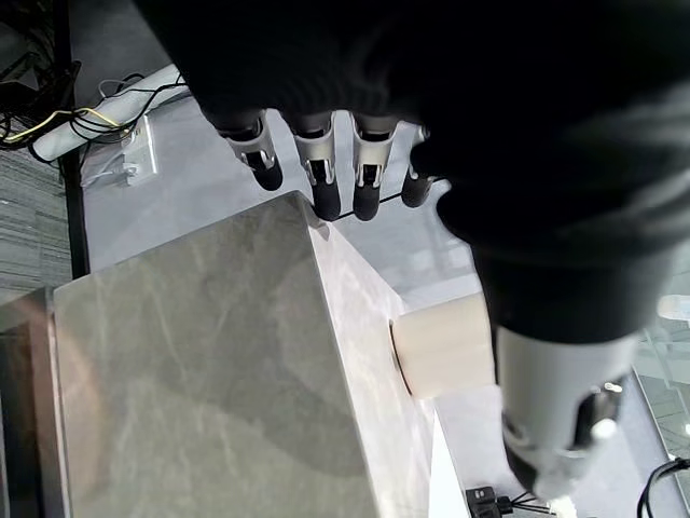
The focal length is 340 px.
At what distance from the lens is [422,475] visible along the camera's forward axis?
8.45 inches

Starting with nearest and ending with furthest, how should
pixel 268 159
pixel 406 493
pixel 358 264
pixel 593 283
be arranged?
pixel 593 283 < pixel 268 159 < pixel 406 493 < pixel 358 264

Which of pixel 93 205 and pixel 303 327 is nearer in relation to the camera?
pixel 303 327

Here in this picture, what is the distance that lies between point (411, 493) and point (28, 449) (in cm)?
17.0

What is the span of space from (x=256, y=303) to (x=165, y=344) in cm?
4.0

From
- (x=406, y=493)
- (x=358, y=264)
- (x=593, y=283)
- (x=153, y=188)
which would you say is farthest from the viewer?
(x=153, y=188)

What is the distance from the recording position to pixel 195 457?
0.397ft

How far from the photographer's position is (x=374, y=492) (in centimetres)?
10.8

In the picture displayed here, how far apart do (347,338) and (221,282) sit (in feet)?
0.176

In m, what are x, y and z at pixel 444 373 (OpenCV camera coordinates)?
(0.078, 0.079, 0.279)

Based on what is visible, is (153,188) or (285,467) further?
(153,188)

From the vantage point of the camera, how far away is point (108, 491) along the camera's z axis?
0.127m

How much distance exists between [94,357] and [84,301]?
0.025m

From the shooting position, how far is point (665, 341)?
0.497m

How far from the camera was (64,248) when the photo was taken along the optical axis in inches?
30.14

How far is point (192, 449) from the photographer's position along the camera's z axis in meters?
0.122

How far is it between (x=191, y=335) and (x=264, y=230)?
0.049m

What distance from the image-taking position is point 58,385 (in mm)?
142

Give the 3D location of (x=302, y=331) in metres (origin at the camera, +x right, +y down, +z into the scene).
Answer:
(-0.017, 0.019, 0.121)

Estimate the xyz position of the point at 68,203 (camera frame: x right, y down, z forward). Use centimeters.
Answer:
(-64.0, -17.0, 77.4)

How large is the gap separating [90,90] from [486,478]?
3.672 feet

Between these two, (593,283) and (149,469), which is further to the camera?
(149,469)

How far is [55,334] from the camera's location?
0.145 meters
